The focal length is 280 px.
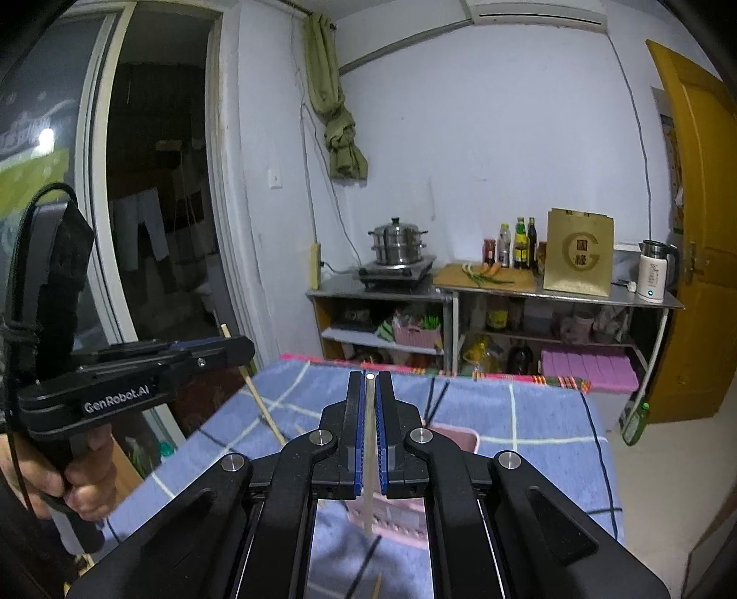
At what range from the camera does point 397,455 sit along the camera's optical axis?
0.243 ft

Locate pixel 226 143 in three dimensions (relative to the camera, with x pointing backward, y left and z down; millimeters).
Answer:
(-975, 615, -727)

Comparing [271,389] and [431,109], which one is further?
[431,109]

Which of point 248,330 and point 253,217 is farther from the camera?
point 248,330

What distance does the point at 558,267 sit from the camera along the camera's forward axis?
910mm

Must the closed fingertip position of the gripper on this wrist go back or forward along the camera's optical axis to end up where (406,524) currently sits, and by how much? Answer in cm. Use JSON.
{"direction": "forward", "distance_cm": 12.4}

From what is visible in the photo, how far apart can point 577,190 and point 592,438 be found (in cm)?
130.7

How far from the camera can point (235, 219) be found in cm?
110.8

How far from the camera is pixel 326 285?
151.1cm

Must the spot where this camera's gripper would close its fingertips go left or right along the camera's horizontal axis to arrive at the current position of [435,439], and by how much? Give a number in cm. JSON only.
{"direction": "right", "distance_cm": 1.9}

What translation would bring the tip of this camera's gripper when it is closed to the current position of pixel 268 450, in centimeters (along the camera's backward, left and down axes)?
(-31.5, 17.8, 21.7)

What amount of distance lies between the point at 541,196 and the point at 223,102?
160.7 cm

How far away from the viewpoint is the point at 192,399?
66.77 inches

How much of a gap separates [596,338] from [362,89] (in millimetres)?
1950

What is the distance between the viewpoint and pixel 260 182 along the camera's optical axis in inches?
44.14

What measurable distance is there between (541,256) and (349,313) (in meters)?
1.068

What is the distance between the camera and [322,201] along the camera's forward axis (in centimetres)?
147.7

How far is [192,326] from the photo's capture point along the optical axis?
291.4cm

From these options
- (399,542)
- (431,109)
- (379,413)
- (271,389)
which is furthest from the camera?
(431,109)

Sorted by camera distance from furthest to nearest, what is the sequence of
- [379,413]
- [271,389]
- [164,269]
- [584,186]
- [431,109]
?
1. [164,269]
2. [431,109]
3. [584,186]
4. [271,389]
5. [379,413]

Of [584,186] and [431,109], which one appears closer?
[584,186]

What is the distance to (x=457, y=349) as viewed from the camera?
1249 millimetres

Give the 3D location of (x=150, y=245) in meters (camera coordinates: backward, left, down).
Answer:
(-2.044, 2.036, -0.603)

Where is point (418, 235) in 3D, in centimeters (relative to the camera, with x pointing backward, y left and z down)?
(-133.3, -25.1, -36.1)

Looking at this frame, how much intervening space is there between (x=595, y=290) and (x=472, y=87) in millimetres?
1208

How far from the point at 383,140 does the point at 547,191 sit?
0.969m

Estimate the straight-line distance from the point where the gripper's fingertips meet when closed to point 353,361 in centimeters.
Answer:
157.1
